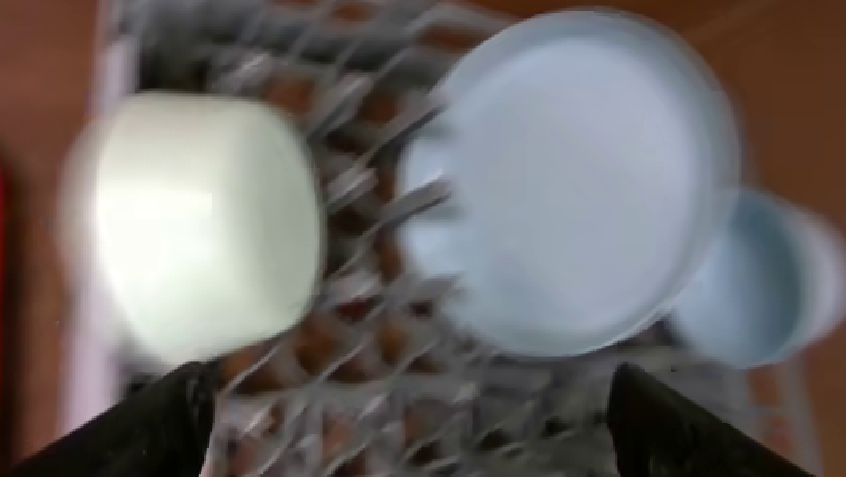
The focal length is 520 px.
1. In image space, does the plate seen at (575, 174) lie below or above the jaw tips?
Above.
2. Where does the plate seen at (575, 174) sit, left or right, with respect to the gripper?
Right.
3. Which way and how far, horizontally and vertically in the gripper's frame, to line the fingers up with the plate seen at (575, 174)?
Right 9.0 centimetres / down 3.6 centimetres.
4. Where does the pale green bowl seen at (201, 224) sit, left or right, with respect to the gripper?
Left.
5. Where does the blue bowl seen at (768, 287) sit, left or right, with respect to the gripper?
Right.
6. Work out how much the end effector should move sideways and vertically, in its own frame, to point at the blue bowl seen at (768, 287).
Right 23.6 centimetres / down 12.5 centimetres.
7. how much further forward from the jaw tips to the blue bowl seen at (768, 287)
21.6 centimetres.
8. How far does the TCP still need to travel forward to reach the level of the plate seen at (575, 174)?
19.4 centimetres.
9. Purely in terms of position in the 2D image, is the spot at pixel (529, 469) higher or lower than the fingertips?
Lower.
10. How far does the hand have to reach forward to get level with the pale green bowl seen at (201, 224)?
8.1 centimetres.
